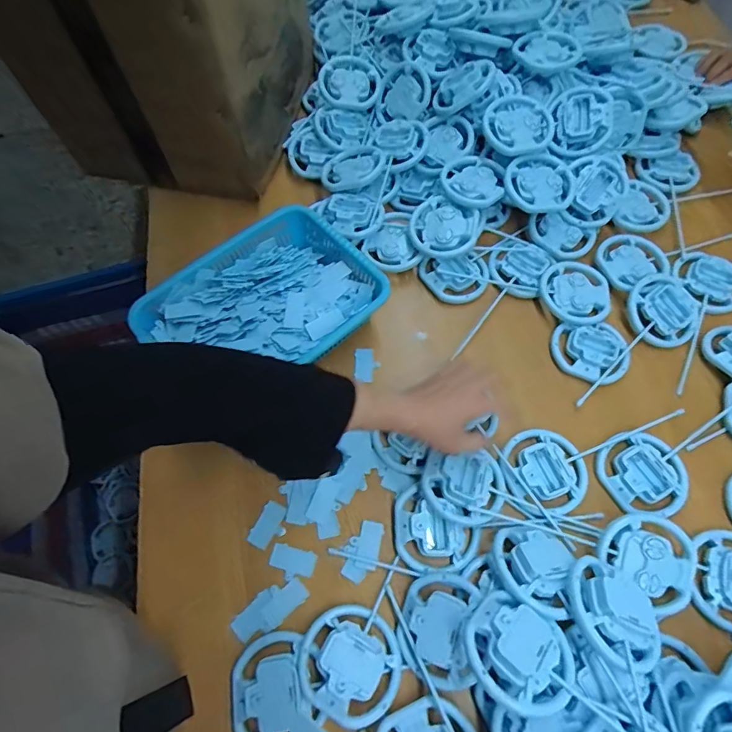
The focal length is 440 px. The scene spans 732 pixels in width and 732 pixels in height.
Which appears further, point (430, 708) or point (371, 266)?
point (371, 266)

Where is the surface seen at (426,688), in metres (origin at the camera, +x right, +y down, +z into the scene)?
(0.063, 0.337, 0.464)

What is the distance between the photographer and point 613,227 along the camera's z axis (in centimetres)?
72.9

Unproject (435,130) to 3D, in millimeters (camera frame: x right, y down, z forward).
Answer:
(115, -393, 741)

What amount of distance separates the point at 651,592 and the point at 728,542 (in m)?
0.124

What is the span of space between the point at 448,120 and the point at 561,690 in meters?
0.775

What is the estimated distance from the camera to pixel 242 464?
56.5 centimetres

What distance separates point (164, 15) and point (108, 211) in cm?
154.0

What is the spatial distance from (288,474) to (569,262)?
531 millimetres

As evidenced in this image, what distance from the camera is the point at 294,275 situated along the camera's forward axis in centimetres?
63.3

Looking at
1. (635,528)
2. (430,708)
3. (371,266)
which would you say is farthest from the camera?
(371,266)

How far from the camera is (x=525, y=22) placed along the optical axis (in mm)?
747

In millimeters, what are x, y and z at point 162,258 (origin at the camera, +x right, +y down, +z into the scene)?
(-376, -198, 823)

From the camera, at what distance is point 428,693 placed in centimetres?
45.9

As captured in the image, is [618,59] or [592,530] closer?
[592,530]

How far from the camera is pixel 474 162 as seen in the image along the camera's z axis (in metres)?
0.705

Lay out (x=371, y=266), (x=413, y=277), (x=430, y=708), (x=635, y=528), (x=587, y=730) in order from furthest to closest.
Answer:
(x=413, y=277) > (x=371, y=266) > (x=635, y=528) > (x=430, y=708) > (x=587, y=730)

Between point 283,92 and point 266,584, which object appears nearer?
point 266,584

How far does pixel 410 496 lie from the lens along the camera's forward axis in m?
0.536

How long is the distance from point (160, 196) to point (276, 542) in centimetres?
59.6

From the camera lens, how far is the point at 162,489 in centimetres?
56.0

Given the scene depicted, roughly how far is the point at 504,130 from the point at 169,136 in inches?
19.95

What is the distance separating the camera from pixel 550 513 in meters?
0.531
